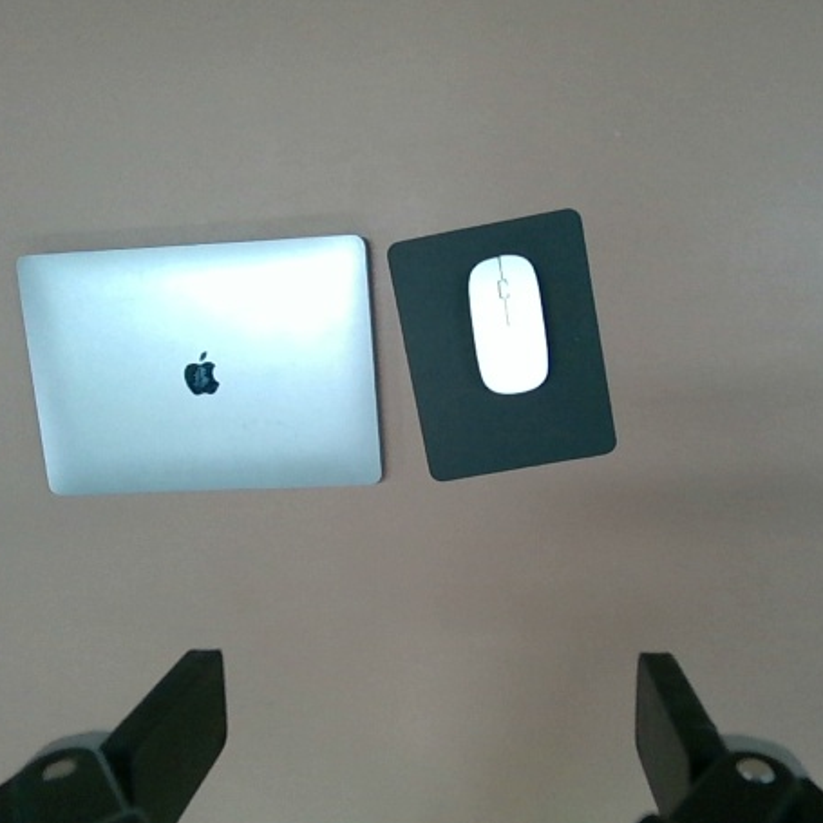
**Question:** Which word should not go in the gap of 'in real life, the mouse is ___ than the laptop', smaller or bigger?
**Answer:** Bigger

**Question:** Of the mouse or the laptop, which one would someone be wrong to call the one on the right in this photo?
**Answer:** The laptop

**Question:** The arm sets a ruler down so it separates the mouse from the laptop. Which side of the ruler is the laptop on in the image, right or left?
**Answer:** Left

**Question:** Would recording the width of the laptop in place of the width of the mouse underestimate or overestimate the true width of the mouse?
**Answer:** Overestimate

